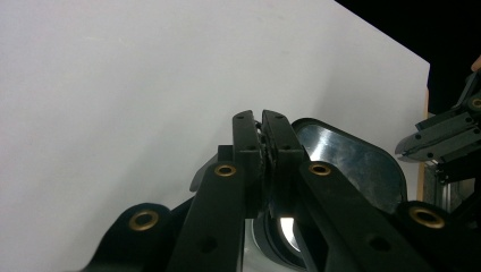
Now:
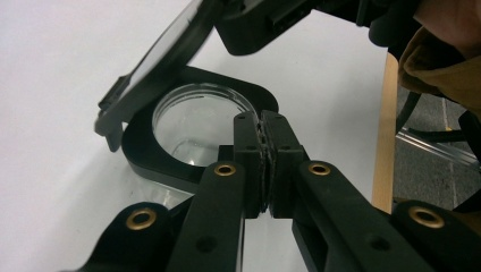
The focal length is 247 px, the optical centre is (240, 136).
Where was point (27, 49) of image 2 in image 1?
[61, 27]
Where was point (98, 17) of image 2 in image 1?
out of view
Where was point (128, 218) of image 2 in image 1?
on the gripper
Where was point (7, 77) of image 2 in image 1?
[42, 66]
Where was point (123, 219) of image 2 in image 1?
on the gripper
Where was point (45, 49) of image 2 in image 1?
[83, 30]
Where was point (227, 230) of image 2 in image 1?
on the gripper
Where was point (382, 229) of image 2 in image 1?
on the gripper
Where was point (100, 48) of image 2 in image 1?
[148, 37]
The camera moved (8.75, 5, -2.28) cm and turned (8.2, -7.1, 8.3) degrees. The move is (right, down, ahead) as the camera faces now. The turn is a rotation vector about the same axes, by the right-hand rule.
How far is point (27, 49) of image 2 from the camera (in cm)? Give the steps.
Match in image 1: (61, 27)
Lens distortion: small
Corrected for the turn = (61, 27) rotated by (-8.2, 7.1, -8.3) degrees = (101, 95)
Disparity in x = 101 - 27 = 74 px
Pixels from centre = 101 - 240 = -139 px
Depth = (focal length · move right - pixels from centre · move ahead) / disparity = (247 · 8.75 - (-139) · (-2.28)) / 74 = (2161.25 - 316.92) / 74 = 1844.33 / 74 = 24.9 cm
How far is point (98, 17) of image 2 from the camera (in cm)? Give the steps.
Match in image 1: out of view, so can't triangulate
Estimated depth ≈ 29.6 cm
